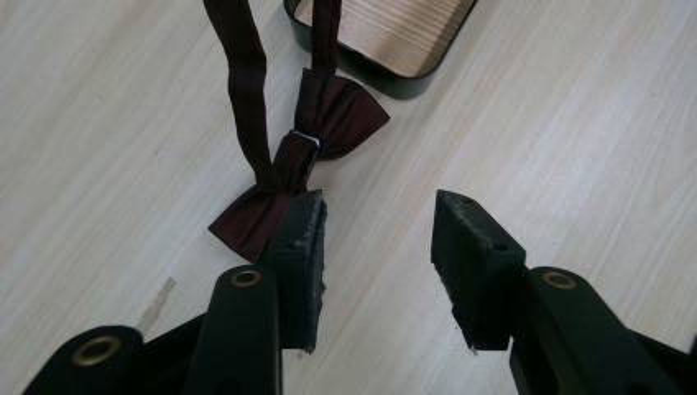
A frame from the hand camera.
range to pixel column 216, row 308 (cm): 6
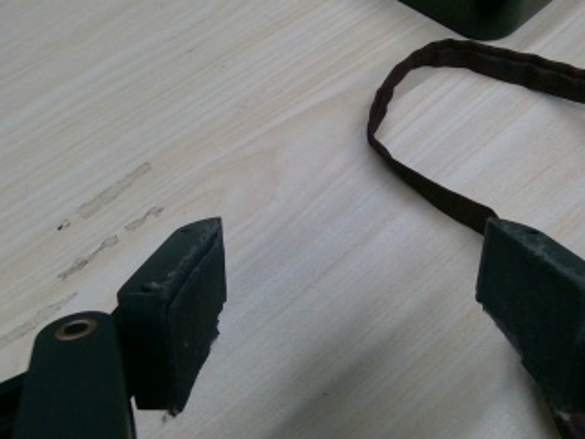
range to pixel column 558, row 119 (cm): 17
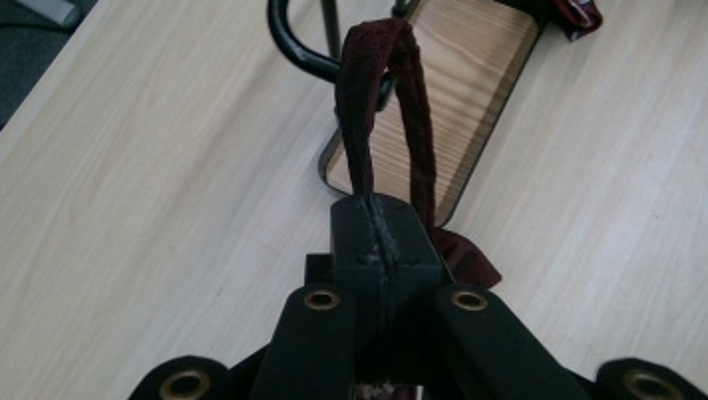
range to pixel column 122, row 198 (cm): 34
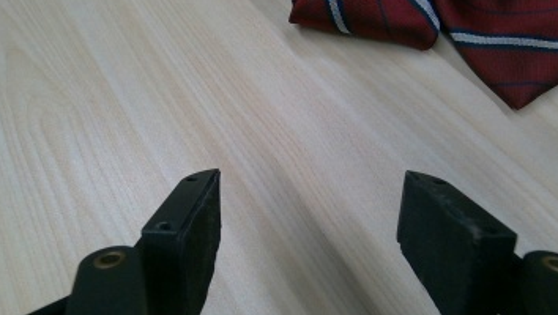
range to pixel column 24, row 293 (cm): 14
